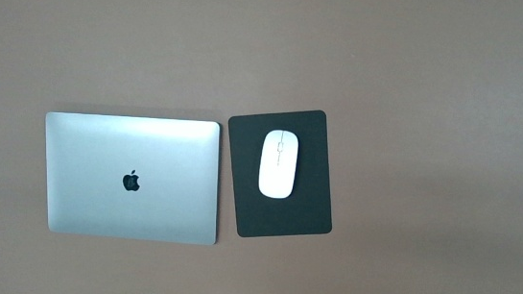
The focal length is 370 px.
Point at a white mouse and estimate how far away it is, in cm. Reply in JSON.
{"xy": [279, 152], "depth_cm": 60.4}
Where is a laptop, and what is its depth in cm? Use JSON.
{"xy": [130, 176], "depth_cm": 63.6}
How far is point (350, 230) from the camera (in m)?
0.634
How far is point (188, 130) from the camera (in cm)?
62.0
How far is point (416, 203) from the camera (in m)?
0.623
